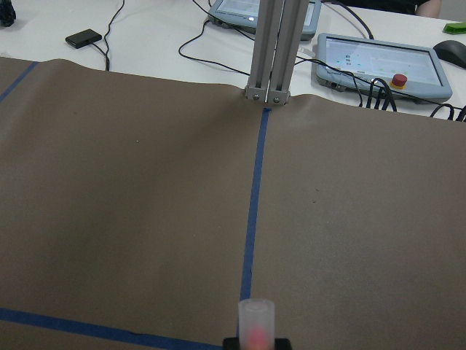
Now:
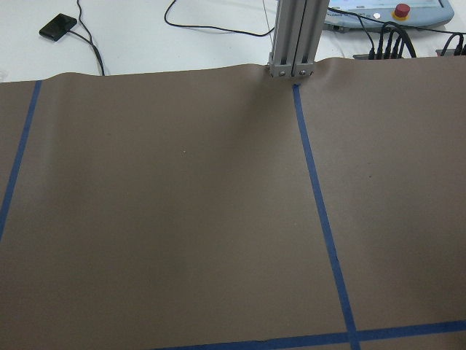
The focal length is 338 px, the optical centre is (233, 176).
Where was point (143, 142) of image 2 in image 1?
[102, 125]
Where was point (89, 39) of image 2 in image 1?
[105, 52]
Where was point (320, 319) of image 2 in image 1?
[210, 327]
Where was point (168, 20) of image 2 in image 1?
[181, 52]
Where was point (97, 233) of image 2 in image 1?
[21, 191]
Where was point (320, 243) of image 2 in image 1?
[239, 251]
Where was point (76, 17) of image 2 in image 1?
[103, 34]
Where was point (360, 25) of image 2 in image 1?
[354, 85]
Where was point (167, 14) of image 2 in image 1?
[182, 48]
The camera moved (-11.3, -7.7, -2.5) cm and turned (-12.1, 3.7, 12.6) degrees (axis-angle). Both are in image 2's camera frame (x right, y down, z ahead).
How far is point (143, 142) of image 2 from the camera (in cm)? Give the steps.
Same point in image 1: (102, 125)
Lens distortion: small
Corrected for the turn = (102, 125) rotated by (12.1, -3.7, -12.6) degrees = (52, 82)
Parallax in x = 52 − 143 = -91 px
Pixels from centre = 52 − 233 = -181 px
Depth = (focal length × move right − pixels from centre × move ahead) / parallax = (338 × (-11.3) − (-181) × (-2.5)) / (-91) = (-3819.4 − 452.5) / (-91) = -4271.9 / (-91) = 46.9 cm
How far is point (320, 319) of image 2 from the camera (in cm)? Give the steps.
Same point in image 1: (210, 327)
Lens distortion: small
Corrected for the turn = (210, 327) rotated by (12.1, -3.7, -12.6) degrees = (214, 252)
Parallax in x = 214 − 320 = -106 px
Pixels from centre = 214 − 233 = -19 px
Depth = (focal length × move right − pixels from centre × move ahead) / parallax = (338 × (-11.3) − (-19) × (-2.5)) / (-106) = (-3819.4 − 47.5) / (-106) = -3866.9 / (-106) = 36.5 cm
